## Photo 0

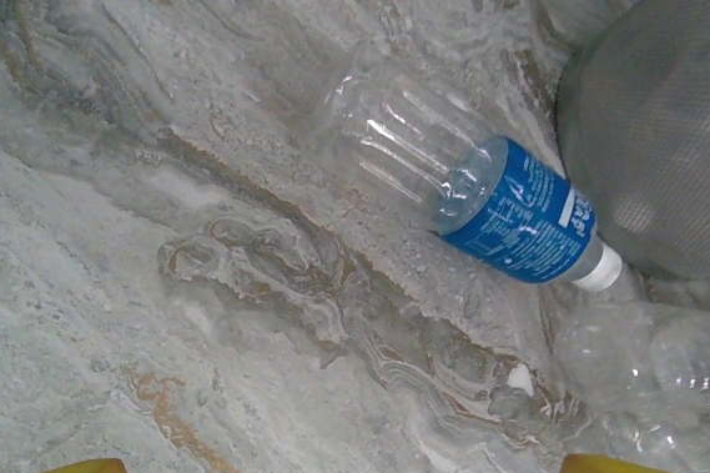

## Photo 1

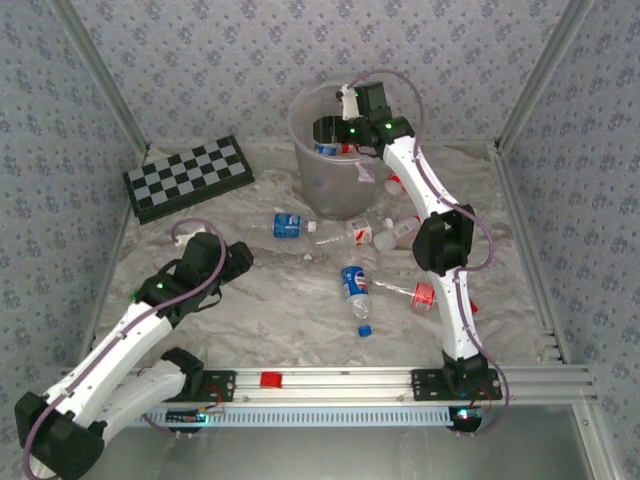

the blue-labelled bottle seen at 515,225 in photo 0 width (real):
0.062 metres
